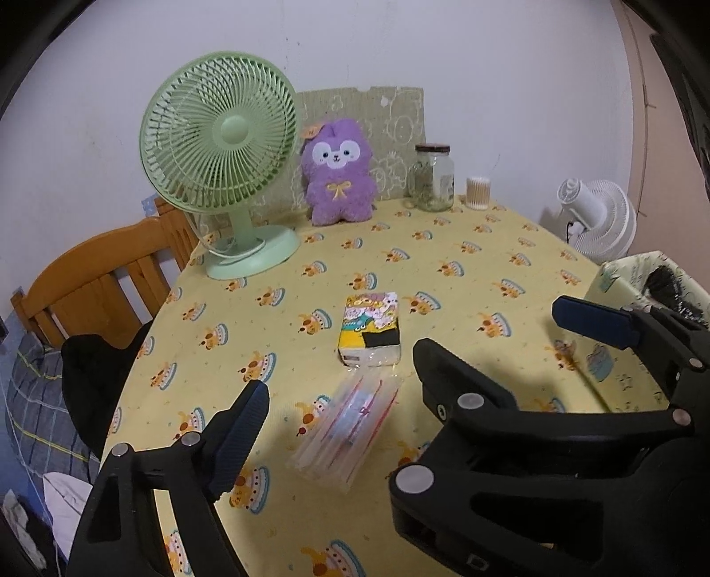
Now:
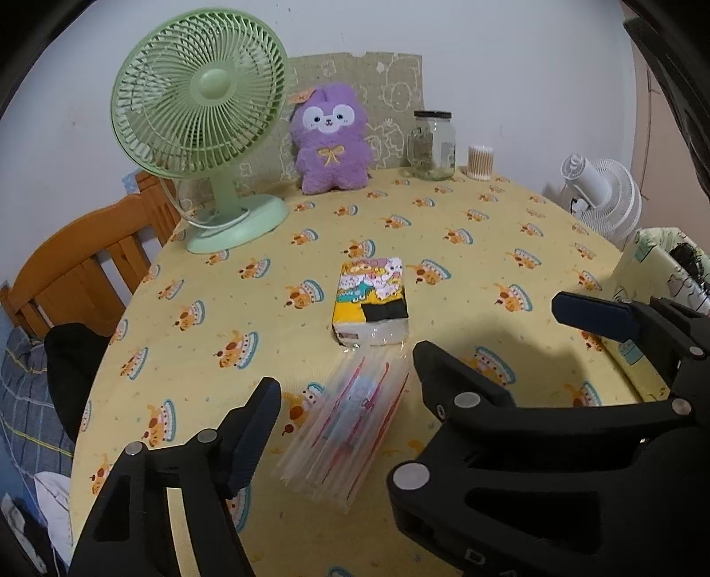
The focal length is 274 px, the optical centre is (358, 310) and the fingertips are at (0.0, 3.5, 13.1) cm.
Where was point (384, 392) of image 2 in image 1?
[378, 402]
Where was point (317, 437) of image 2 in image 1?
[324, 436]
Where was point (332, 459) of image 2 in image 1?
[335, 452]
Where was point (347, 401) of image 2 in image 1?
[348, 409]
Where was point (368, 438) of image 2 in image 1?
[364, 437]
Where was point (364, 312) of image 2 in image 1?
[364, 339]
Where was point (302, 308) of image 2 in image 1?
[313, 334]
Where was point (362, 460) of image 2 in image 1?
[359, 453]
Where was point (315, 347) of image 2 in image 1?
[324, 367]
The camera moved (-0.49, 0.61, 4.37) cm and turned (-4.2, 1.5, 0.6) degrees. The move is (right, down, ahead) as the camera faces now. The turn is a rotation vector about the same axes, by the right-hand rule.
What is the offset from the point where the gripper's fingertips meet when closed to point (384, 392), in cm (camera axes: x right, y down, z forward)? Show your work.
Same point in image 1: (378, 402)
Lens distortion: too large to triangulate
Depth ≈ 14.5 cm
Right of the camera ≈ 1.4 cm
Down from the camera ≈ 4.5 cm
From the fingertips = (right, down, depth) − fingertips = (1.4, 4.5, 14.5) − (0.0, 3.5, 13.1) = (1.4, 1.0, 1.4) cm
Is that point where the fingertips would close? maybe
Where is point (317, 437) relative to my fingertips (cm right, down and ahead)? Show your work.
Same point in image 1: (324, 436)
Lens distortion: too large to triangulate
Depth ≈ 12.4 cm
Right of the camera ≈ -2.0 cm
Down from the camera ≈ 6.3 cm
From the fingertips = (right, down, depth) − fingertips = (-2.0, 6.3, 12.4) − (0.0, 3.5, 13.1) = (-2.0, 2.8, -0.7) cm
Is that point where the fingertips would close? no
